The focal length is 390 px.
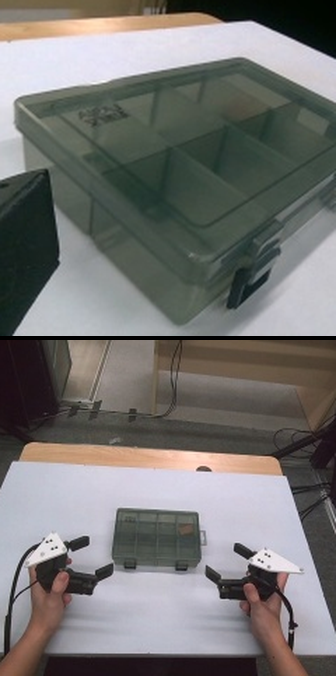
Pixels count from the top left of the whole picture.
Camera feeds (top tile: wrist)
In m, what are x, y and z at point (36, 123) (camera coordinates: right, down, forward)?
(-0.062, -0.021, 0.193)

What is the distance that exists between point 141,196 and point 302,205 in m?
0.082

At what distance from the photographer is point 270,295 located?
0.186 m

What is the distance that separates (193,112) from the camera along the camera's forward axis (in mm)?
235

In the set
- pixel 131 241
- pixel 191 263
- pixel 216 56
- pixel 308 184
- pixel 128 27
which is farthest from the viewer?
pixel 128 27

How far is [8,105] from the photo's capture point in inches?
11.34

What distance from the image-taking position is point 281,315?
0.582 ft

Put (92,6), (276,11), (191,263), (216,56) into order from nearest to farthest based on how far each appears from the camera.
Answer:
(191,263), (216,56), (276,11), (92,6)

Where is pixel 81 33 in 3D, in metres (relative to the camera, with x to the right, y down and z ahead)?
(-0.105, -0.166, 0.496)

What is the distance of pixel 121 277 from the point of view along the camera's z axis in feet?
0.595

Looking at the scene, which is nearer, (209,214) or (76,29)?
(209,214)

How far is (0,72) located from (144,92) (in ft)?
0.465

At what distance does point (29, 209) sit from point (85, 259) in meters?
0.112

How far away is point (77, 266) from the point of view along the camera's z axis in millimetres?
183

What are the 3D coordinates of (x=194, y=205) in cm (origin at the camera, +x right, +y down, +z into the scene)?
(1.2, 1.6, 16.2)

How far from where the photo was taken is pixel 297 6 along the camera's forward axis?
3.679 feet

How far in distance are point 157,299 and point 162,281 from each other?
1.2 centimetres

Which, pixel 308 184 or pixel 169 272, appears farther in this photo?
pixel 308 184

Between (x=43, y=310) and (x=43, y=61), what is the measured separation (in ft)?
0.831

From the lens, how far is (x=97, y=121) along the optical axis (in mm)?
208

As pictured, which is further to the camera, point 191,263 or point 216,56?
point 216,56

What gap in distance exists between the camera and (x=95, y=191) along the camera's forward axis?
17.0 cm
